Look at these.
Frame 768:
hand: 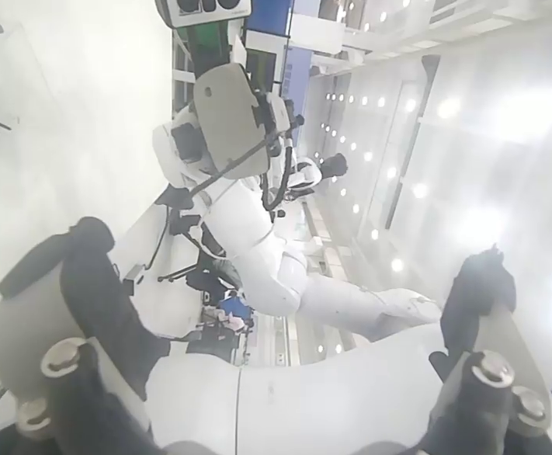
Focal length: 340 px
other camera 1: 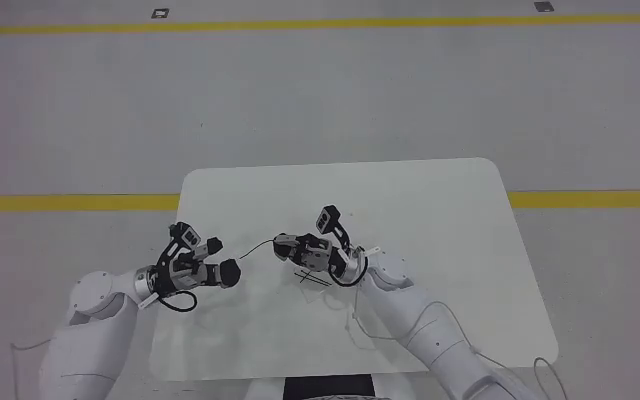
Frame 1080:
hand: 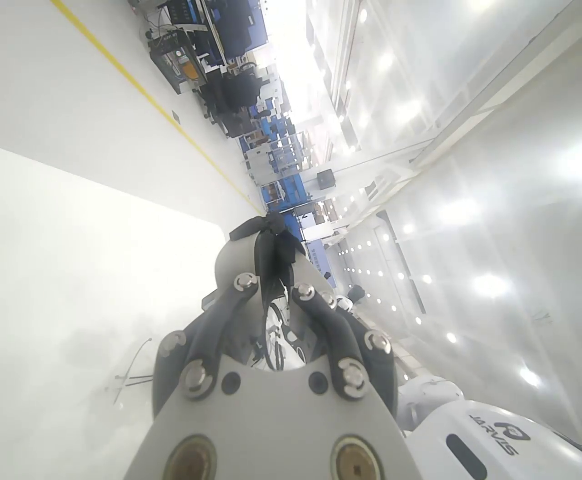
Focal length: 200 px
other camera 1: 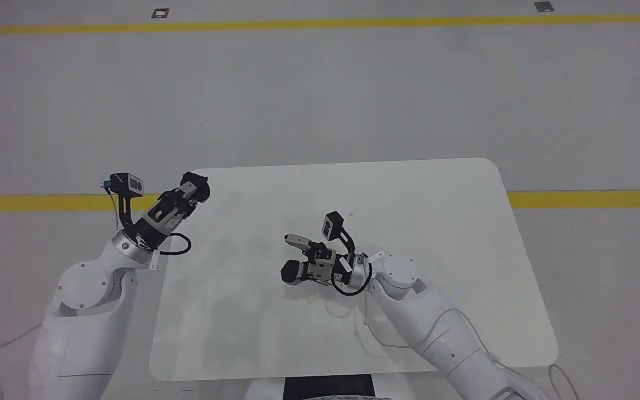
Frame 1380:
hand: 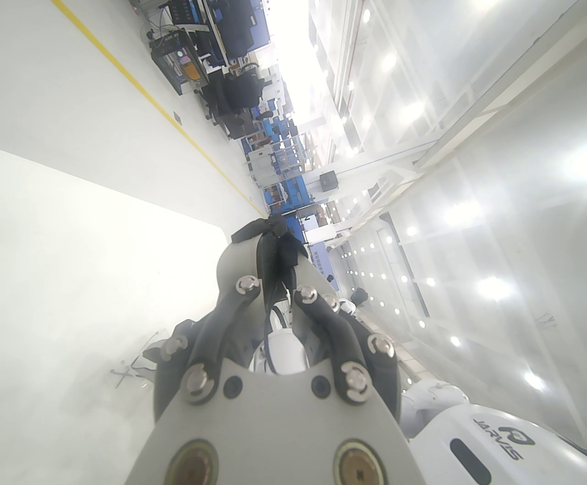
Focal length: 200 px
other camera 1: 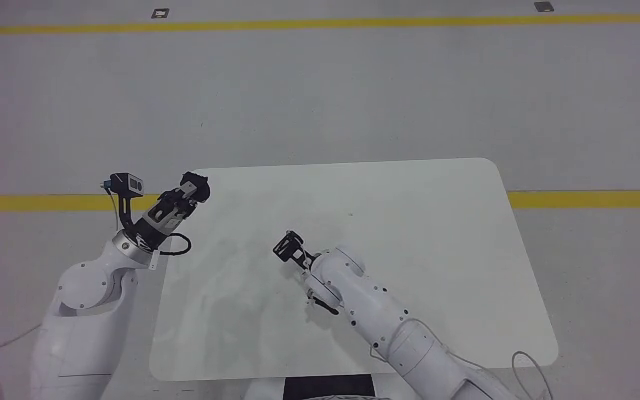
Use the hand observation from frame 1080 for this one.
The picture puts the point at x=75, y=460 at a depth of 25.0 cm.
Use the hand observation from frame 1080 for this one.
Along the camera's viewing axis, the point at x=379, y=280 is 688.6 cm out.
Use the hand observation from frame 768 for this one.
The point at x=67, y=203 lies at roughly 42.2 cm from the camera.
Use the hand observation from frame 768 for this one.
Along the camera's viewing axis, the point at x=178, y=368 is 45.3 cm out.
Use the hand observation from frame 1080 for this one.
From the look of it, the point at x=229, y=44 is 267.7 cm from the camera.
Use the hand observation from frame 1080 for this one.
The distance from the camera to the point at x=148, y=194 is 151.0 cm.
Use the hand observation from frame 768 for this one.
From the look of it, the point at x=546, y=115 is 426.3 cm from the camera.
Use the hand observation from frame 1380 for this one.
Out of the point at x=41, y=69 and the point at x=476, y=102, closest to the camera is the point at x=41, y=69.
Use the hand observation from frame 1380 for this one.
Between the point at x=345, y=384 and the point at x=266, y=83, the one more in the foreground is the point at x=345, y=384.
